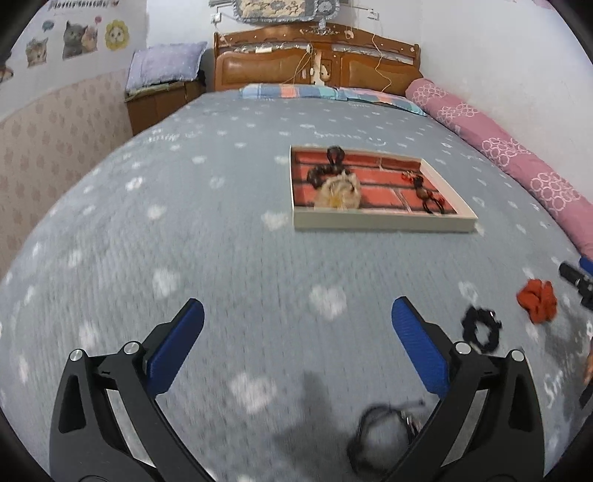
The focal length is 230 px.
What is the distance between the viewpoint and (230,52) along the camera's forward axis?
138.6 cm

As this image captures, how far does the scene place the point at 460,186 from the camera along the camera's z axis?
0.476 meters

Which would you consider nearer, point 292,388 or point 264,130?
point 292,388

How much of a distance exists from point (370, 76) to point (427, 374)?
6.642ft

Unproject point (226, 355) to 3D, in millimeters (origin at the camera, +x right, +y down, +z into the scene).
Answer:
(-65, 110, 186)

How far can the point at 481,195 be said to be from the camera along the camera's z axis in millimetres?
451

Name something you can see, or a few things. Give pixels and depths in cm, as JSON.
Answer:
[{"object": "cream flower scrunchie", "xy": [339, 193], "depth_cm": 34.5}, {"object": "black scrunchie", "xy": [481, 329], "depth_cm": 19.9}]

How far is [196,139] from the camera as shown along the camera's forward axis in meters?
0.610

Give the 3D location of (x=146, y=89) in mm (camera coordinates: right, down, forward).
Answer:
(-1175, -1142, 1222)

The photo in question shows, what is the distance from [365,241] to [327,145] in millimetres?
374

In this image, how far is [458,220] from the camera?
1.038 feet

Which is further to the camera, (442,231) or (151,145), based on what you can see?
(151,145)

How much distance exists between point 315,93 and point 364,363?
1.504 metres

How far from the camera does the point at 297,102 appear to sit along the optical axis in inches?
44.04

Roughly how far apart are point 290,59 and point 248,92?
57.0 centimetres

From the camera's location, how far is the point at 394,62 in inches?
56.56

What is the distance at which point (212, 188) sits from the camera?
0.395 meters

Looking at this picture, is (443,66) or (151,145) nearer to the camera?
(151,145)
